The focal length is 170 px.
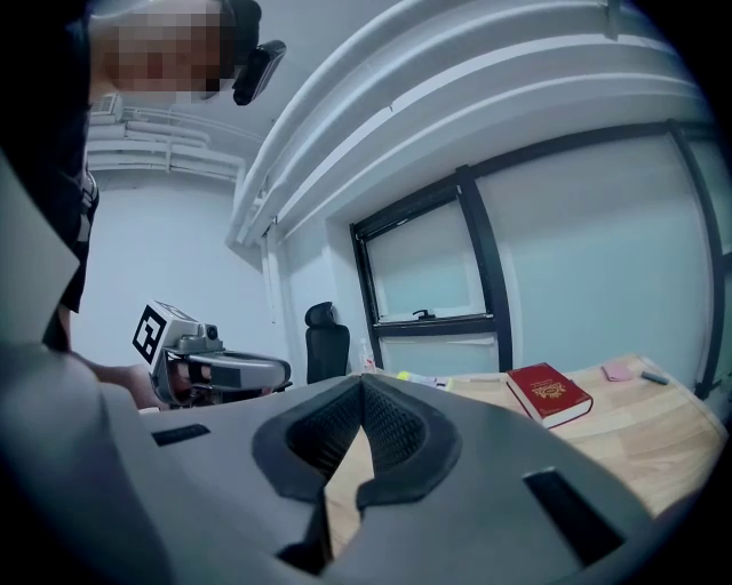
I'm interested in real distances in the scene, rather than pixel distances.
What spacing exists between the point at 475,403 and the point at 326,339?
1198 millimetres

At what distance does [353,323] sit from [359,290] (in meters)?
0.27

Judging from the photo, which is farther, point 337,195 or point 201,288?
point 201,288

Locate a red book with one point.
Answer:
(551, 394)

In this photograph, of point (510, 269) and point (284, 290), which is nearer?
point (510, 269)

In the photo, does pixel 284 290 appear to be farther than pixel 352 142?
Yes

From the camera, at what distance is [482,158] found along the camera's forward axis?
73.1cm

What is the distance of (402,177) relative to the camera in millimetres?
893

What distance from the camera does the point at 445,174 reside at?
0.88m

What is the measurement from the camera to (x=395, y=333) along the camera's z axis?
126.5cm

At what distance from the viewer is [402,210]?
3.685 feet

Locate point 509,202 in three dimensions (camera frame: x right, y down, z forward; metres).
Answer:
(0.840, -0.499, 0.747)

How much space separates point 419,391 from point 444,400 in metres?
0.01

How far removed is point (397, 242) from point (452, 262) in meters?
0.42

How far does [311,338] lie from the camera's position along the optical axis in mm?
1311

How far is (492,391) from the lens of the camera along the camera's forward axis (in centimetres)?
48.5

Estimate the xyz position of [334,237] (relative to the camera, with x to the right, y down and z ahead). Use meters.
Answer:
(-0.220, -0.409, 1.293)

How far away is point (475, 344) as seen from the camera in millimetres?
934
